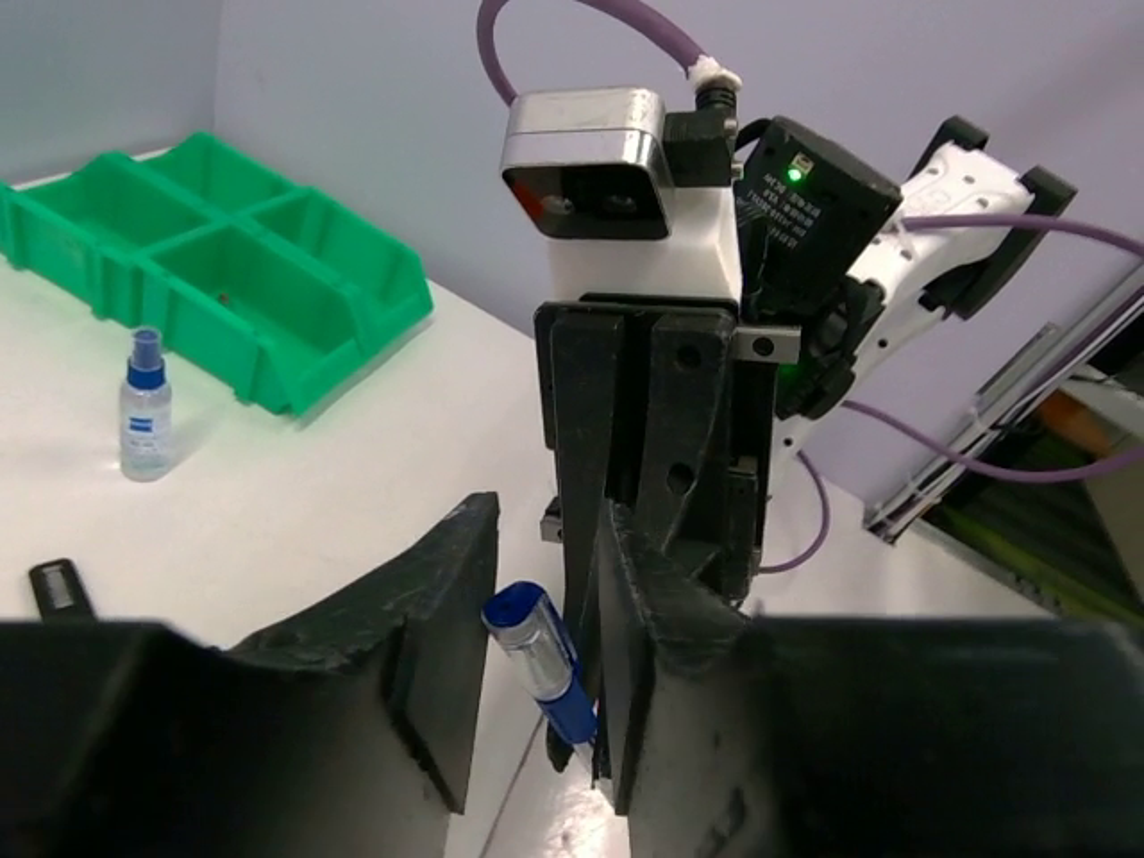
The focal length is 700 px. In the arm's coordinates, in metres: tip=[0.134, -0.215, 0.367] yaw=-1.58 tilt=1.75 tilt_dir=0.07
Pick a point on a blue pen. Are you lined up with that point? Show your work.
Blue pen: at (522, 621)
Where the gripper would land if lowered vertically: below the picture
Gap right in the picture ≈ -0.004 m
Gap up in the picture ≈ -0.029 m (measured in the arm's xy plane; from this camera angle, the point appears above the landing spot)
Picture right, in the arm's axes = (cos(yaw), sin(yaw)) = (cos(-1.58), sin(-1.58)) = (-0.009, -1.000)
Picture up, in the arm's axes = (-sin(yaw), cos(yaw)) = (1.000, -0.009)
Move = gap right * picture right + gap up * picture up = -0.004 * (-0.009, -1.000) + (-0.029) * (1.000, -0.009) = (-0.029, 0.004) m
Goal = tip + move = (0.134, -0.215) + (-0.029, 0.004) = (0.105, -0.211) m
Length of the move = sqrt((-0.029)^2 + 0.004^2) = 0.029 m
Lined up (within 0.02 m)? 0.029 >= 0.02, so no
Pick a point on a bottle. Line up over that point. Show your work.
Bottle: at (145, 394)
Where the gripper would land if lowered vertically: below the picture
Gap right in the picture ≈ -0.197 m
Gap up in the picture ≈ 0.272 m
Picture right, in the arm's axes = (cos(yaw), sin(yaw)) = (cos(-1.58), sin(-1.58)) = (-0.009, -1.000)
Picture up, in the arm's axes = (-sin(yaw), cos(yaw)) = (1.000, -0.009)
Move = gap right * picture right + gap up * picture up = -0.197 * (-0.009, -1.000) + 0.272 * (1.000, -0.009) = (0.274, 0.195) m
Goal = tip + move = (0.134, -0.215) + (0.274, 0.195) = (0.408, -0.020) m
Length of the move = sqrt(0.274^2 + 0.195^2) = 0.336 m
Lined up before the move (within 0.02 m)? 0.336 >= 0.02, so no
